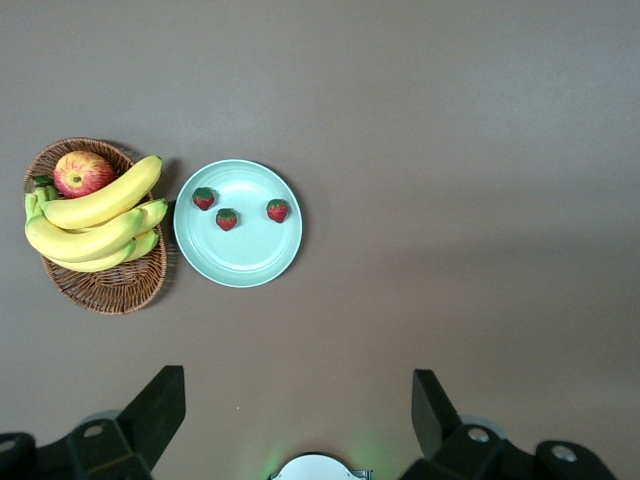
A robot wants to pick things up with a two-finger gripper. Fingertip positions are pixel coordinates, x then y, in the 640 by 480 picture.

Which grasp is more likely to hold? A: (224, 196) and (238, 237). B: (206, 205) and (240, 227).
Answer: A

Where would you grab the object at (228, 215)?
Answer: [[220, 202], [238, 231]]

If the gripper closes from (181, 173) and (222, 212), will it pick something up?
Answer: No

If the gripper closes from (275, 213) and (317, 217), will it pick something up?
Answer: No

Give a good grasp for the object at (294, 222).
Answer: [[263, 211], [309, 228]]

